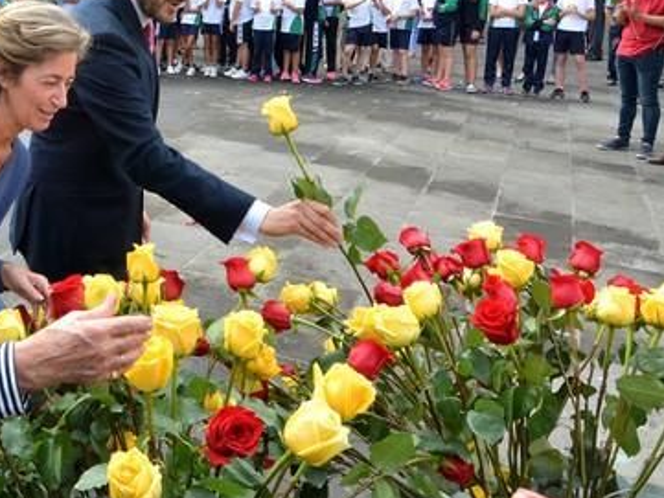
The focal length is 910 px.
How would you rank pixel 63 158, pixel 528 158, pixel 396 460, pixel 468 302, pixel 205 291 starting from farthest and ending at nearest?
pixel 528 158 > pixel 205 291 > pixel 63 158 > pixel 468 302 > pixel 396 460

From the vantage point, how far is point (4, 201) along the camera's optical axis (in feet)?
7.30

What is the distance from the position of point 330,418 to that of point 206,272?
414 cm

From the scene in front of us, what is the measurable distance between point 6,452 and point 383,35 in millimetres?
12687

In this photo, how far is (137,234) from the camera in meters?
2.68

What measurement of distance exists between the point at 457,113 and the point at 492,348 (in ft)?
32.5

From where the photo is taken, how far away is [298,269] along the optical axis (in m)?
5.25

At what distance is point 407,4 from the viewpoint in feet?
42.5

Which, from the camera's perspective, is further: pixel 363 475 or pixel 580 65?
pixel 580 65

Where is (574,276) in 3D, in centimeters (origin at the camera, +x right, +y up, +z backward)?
(39, -4, -152)

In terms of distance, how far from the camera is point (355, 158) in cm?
830

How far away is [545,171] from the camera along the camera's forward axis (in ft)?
27.5

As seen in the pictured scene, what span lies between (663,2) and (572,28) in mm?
3820

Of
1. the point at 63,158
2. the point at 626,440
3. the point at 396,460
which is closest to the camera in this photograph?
the point at 396,460

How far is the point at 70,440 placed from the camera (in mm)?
1238

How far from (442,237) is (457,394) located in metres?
4.63

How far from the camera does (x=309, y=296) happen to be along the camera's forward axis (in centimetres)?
164

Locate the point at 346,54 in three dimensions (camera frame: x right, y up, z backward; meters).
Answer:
(0.21, 2.93, -13.73)

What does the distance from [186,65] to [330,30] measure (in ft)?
7.55

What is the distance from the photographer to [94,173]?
2.50m

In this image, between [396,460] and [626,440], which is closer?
[396,460]

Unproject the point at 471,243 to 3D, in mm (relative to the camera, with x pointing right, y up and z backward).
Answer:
(249, 10, -1685)

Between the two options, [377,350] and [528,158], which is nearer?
[377,350]
